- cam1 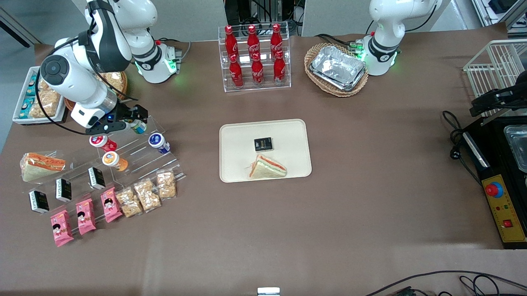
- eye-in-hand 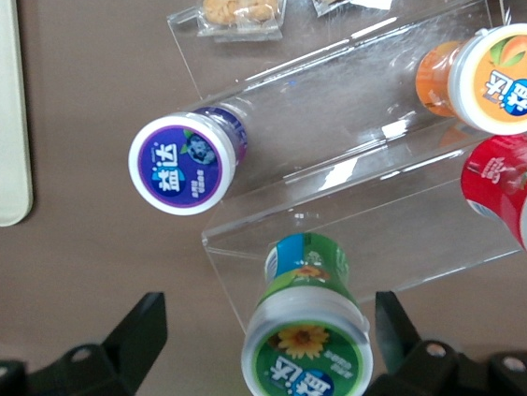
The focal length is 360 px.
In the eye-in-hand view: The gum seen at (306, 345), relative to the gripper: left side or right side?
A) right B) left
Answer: A) right
